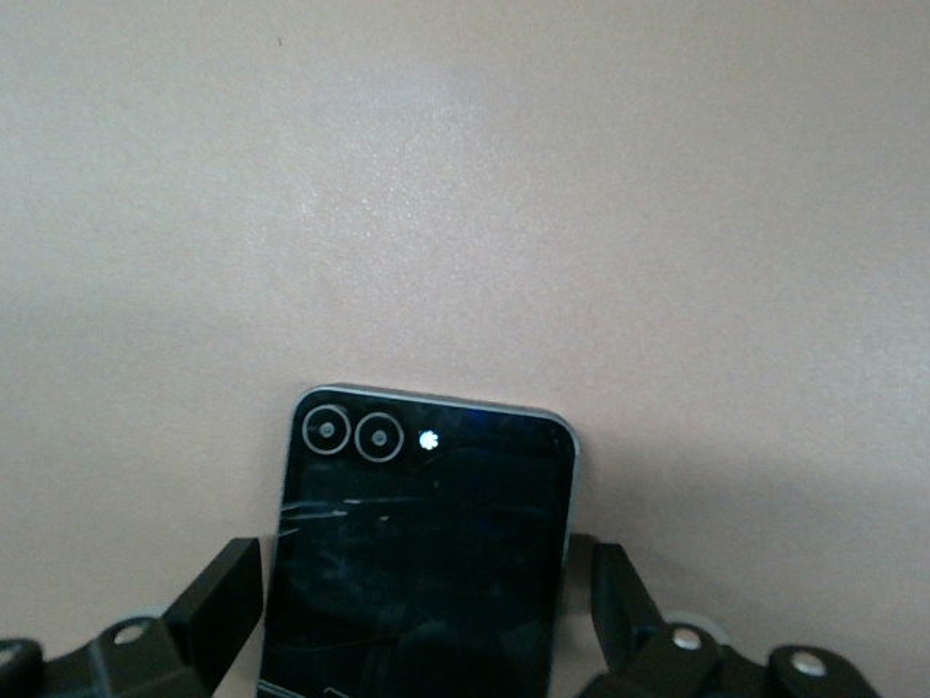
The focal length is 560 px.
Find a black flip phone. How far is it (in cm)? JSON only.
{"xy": [417, 566], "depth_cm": 14.0}
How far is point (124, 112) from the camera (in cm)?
16.0
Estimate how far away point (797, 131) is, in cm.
14.7
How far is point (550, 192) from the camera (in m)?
0.151
